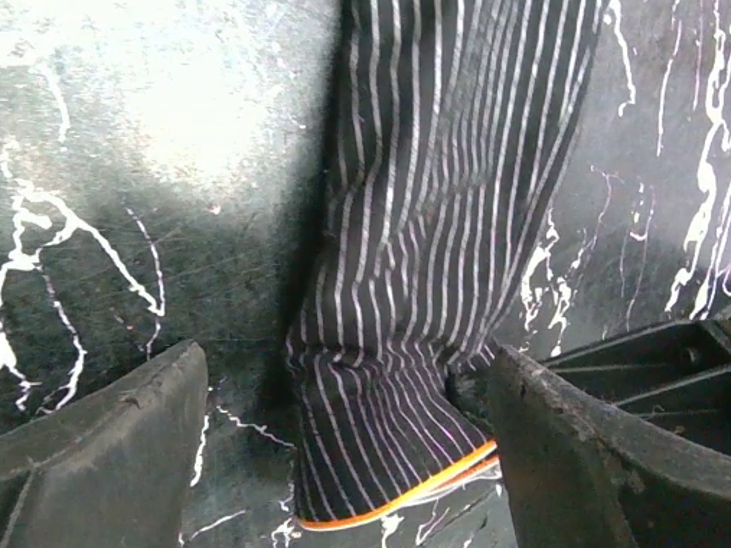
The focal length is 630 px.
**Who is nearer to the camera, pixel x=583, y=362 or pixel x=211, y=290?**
pixel x=211, y=290

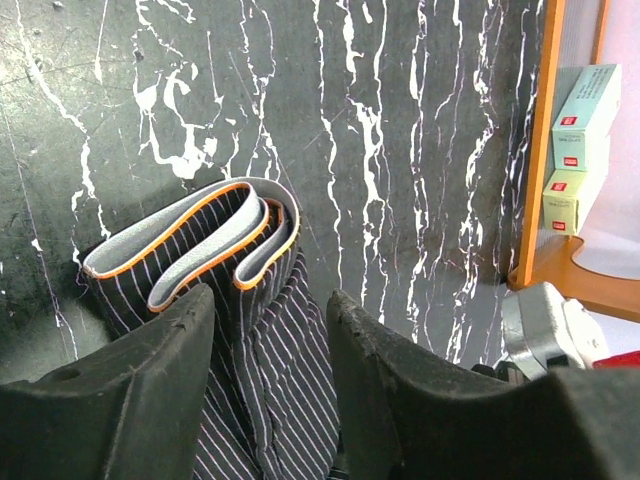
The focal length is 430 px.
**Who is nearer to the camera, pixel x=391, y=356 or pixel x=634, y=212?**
pixel x=391, y=356

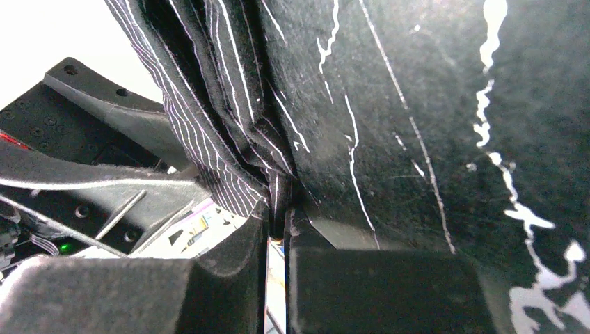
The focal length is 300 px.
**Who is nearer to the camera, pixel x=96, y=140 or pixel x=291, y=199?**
pixel x=291, y=199

